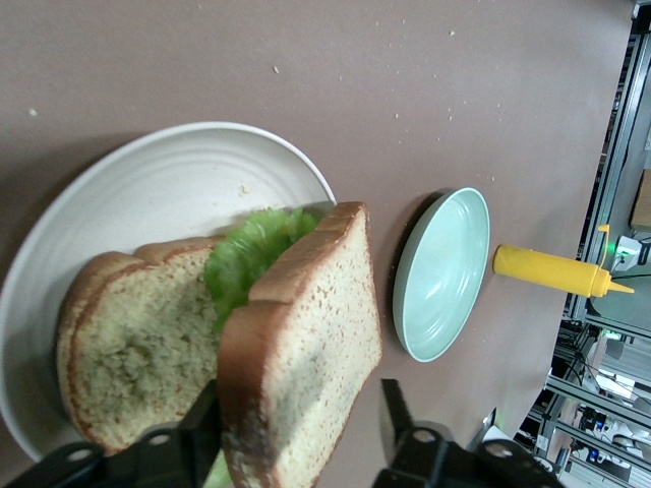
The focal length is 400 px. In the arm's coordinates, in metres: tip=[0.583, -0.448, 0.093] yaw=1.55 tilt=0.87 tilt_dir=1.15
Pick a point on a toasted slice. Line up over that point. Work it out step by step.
Toasted slice: at (301, 350)
Going straight down, the gripper lands at: (304, 397)
Gap right in the image: about -0.002 m
Gap up in the image: about 0.025 m
Image right, in the arm's axes = (cos(yaw), sin(yaw)) = (cos(1.55), sin(1.55)) = (0.021, 1.000)
Image up, in the arm's axes = (-sin(yaw), cos(yaw)) = (-1.000, 0.021)
Move = gap right * image right + gap up * image up = -0.002 * (0.021, 1.000) + 0.025 * (-1.000, 0.021) = (-0.025, -0.001) m
Goal = tip + move = (0.583, -0.448) + (-0.025, -0.001) = (0.558, -0.449) m
Distance to move = sqrt((-0.025)^2 + (-0.001)^2) = 0.025 m
Lined up already (within 0.02 m)? 0.025 >= 0.02, so no
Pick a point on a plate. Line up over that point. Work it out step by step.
Plate: at (439, 273)
Going straight down, the gripper lands at: (304, 397)
Gap right in the image: about 0.316 m
Gap up in the image: about -0.091 m, after correcting for the viewing angle (in raw pixels, the point is above the landing spot)
Image right, in the arm's axes = (cos(yaw), sin(yaw)) = (cos(1.55), sin(1.55)) = (0.021, 1.000)
Image up, in the arm's axes = (-sin(yaw), cos(yaw)) = (-1.000, 0.021)
Move = gap right * image right + gap up * image up = 0.316 * (0.021, 1.000) + (-0.091) * (-1.000, 0.021) = (0.098, 0.314) m
Goal = tip + move = (0.583, -0.448) + (0.098, 0.314) = (0.681, -0.134) m
Distance to move = sqrt(0.098^2 + 0.314^2) = 0.329 m
Lined up already (within 0.02 m)? 0.329 >= 0.02, so no
